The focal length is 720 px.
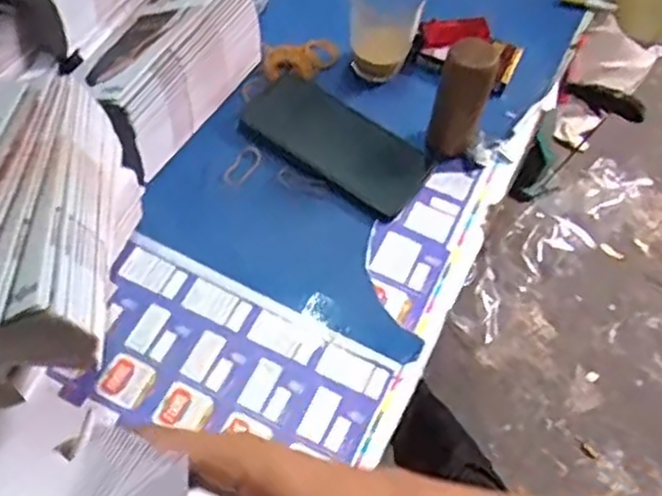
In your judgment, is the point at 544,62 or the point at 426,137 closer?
the point at 426,137

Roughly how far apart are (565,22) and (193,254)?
1.538ft

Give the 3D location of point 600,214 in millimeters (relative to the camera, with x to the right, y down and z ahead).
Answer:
(588, -72, 1617)

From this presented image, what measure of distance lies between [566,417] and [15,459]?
112.5 cm

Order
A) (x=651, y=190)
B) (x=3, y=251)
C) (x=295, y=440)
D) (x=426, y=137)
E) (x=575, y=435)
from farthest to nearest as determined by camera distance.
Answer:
1. (x=651, y=190)
2. (x=575, y=435)
3. (x=426, y=137)
4. (x=295, y=440)
5. (x=3, y=251)

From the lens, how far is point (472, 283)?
1486 millimetres

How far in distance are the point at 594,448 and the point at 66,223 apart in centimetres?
119.0

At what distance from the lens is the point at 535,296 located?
59.04 inches

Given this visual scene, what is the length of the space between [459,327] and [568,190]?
0.412m

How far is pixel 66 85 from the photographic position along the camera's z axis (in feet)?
1.547

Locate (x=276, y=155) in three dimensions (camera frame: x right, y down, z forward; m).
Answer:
(-0.048, -0.081, 0.631)

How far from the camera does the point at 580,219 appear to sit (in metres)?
1.587

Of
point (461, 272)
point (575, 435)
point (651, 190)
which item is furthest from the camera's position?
point (651, 190)

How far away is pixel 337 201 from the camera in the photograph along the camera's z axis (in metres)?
0.617

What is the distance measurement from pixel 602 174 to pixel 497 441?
2.187ft

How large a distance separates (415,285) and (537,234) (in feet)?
3.349

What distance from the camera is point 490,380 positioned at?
140.1 centimetres

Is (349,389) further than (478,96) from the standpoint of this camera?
No

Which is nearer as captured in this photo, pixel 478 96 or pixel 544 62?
pixel 478 96

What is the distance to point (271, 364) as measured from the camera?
1.760ft

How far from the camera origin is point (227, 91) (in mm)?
657

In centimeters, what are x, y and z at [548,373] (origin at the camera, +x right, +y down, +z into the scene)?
(42.2, 24.5, 141.8)

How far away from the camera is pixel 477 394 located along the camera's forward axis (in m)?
1.384
